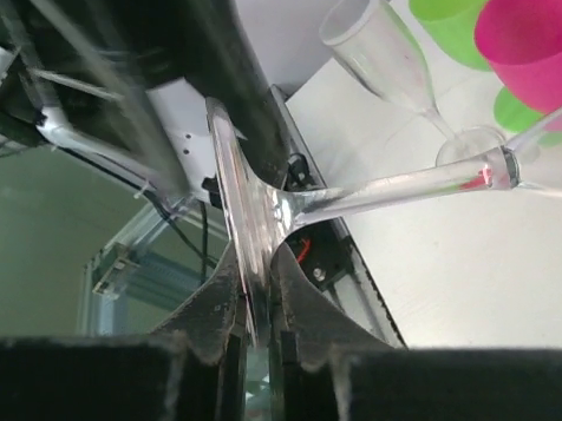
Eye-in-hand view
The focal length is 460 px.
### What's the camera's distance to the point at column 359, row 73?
~35.1 centimeters.

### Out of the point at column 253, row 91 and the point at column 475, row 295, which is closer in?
The point at column 253, row 91.

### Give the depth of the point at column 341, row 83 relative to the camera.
~65.8 centimeters.

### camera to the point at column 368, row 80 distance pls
~35.4 centimeters.

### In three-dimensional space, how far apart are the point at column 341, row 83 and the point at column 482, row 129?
~24.6 centimeters.

